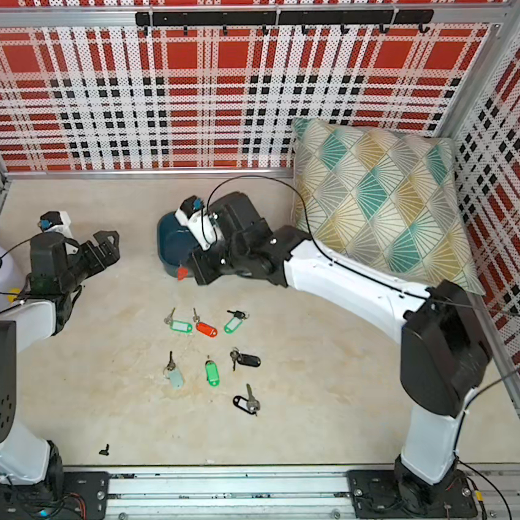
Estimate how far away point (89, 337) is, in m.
0.936
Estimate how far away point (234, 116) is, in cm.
116.0
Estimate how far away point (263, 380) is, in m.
0.877
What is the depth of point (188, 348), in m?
0.923
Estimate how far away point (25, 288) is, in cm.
74.6
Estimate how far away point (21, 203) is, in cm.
119.1
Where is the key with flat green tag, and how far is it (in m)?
(184, 327), 0.948 m
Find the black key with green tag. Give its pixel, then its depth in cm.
(233, 323), 95.4 cm
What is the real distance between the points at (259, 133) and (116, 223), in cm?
45.2
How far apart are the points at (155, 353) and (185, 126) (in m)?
0.588
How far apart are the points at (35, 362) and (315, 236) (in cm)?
63.6
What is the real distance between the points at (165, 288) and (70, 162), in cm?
49.1
